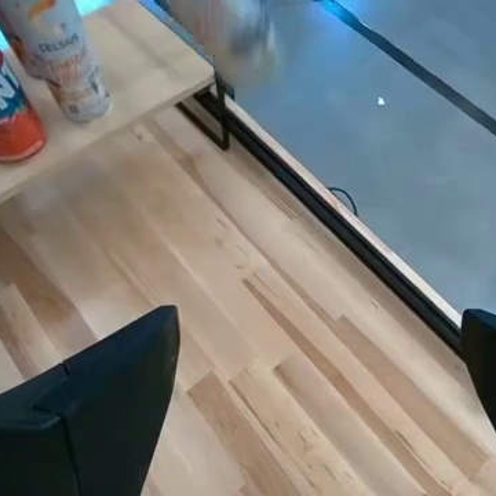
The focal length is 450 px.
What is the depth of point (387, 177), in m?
1.75
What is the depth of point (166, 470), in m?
0.47
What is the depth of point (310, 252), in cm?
60.2
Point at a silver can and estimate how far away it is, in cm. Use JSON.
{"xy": [47, 25], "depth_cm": 39.2}
